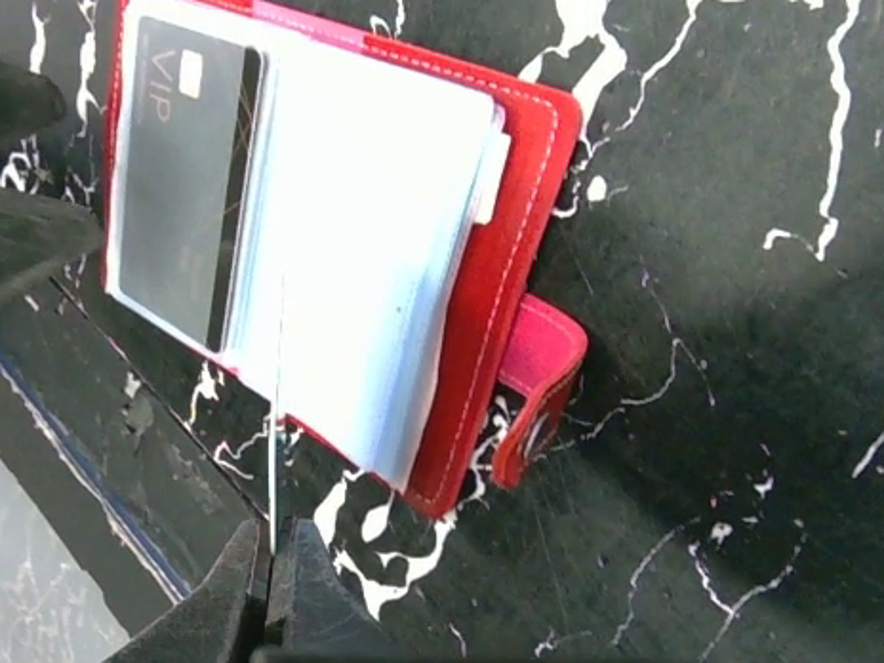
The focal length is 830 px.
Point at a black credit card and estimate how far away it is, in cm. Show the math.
Pixel: (197, 84)
Endpoints: (161, 318), (202, 35)
Apparent span = √((202 - 161)² + (318 - 35)²) = 286 px
Actual span ≈ 8.4 cm
Distance from the camera = focal length · actual span / apparent span = 830 · 8.4 / 286 = 24.4 cm
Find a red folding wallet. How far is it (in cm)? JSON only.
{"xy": [511, 341], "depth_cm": 18.5}
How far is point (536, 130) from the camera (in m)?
0.17
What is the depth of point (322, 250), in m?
0.21
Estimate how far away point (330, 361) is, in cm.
21.5
